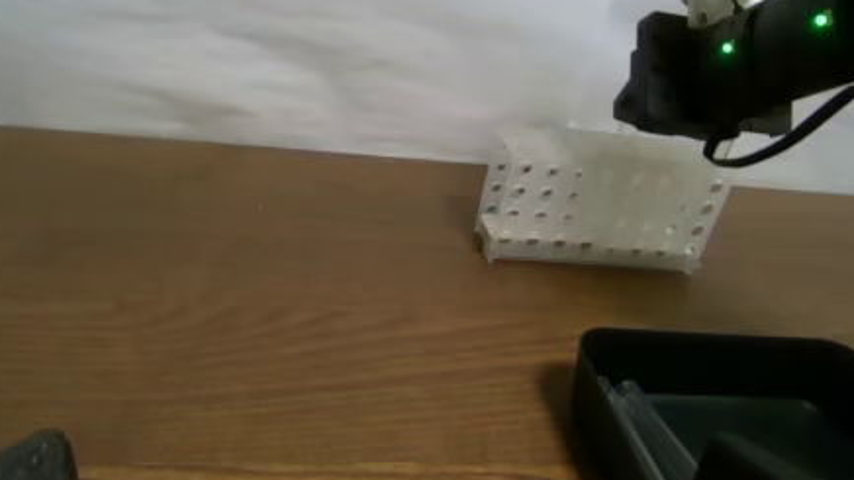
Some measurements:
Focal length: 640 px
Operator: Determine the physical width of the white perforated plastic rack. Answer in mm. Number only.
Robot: 103
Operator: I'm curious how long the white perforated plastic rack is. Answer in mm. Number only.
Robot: 186
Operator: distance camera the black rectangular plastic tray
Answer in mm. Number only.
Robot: 388
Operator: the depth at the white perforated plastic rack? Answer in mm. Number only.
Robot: 477
